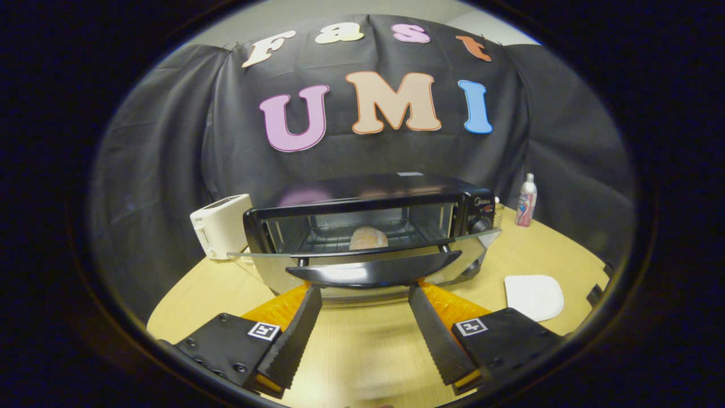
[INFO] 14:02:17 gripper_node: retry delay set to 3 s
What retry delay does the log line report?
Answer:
3 s
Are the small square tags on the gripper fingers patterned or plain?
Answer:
Patterned
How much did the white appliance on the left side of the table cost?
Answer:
I can't tell its price from a photo.
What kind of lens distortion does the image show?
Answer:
Wide, fisheye-style distortion
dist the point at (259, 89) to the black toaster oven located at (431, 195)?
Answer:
Approx. 0.887m
